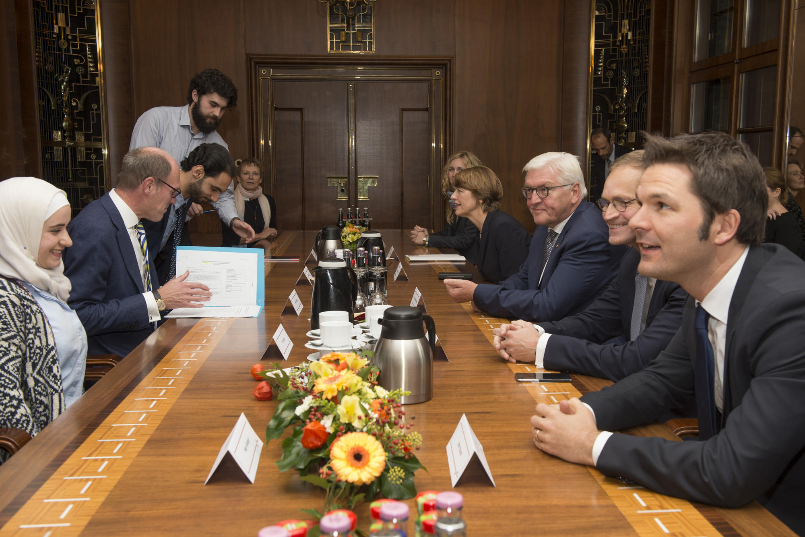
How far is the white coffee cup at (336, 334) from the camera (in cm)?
188.3
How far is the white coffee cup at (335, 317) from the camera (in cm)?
198.5
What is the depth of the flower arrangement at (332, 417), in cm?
107.1
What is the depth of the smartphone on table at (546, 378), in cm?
178.4
